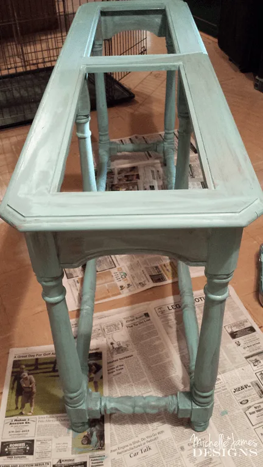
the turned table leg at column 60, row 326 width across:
0.05 m
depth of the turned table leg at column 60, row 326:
1.63 m
